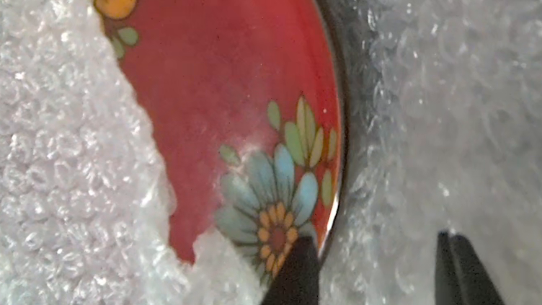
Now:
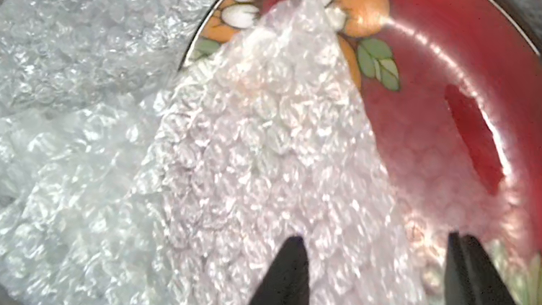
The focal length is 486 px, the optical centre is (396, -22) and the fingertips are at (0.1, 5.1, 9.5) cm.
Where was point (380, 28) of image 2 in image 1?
out of view
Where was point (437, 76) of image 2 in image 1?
out of view
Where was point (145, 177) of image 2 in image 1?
out of view
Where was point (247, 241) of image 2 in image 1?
[33, 173]
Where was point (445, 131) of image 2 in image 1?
[211, 13]
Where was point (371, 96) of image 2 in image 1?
[147, 2]
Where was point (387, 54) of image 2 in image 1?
out of view
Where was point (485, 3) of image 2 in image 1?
out of view
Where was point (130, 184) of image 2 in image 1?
out of view
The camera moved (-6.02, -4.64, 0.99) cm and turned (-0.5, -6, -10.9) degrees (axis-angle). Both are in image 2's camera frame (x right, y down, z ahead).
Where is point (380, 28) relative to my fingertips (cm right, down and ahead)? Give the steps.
In image 1: out of view, so can't triangulate
Depth ≈ 16.2 cm
Right of the camera = (x - centre x) * depth / focal length = (380 - 396) * 16.2 / 486 = -0.5 cm
Down from the camera = (y - centre y) * depth / focal length = (28 - (-22)) * 16.2 / 486 = 1.7 cm
Offset = (right, down, depth) - fingertips = (-0.5, 1.7, 16.2) - (0.1, 5.1, 9.5) = (-0.6, -3.4, 6.7) cm
Between the fingers? no
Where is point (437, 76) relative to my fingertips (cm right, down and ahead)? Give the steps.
In image 1: out of view, so can't triangulate
Depth ≈ 15.3 cm
Right of the camera ≈ 1.3 cm
Down from the camera ≈ 2.9 cm
Offset = (right, down, depth) - fingertips = (1.3, 2.9, 15.3) - (0.1, 5.1, 9.5) = (1.2, -2.2, 5.8) cm
Between the fingers? no
